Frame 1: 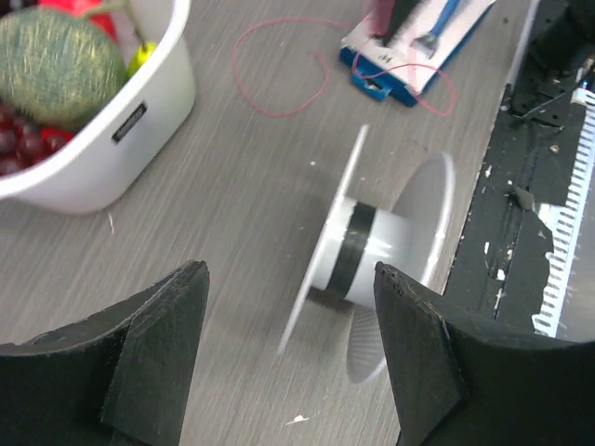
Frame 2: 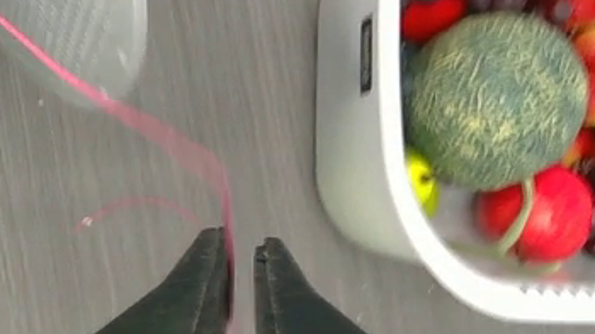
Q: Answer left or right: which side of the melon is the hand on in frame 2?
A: left
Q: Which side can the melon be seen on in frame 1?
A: left
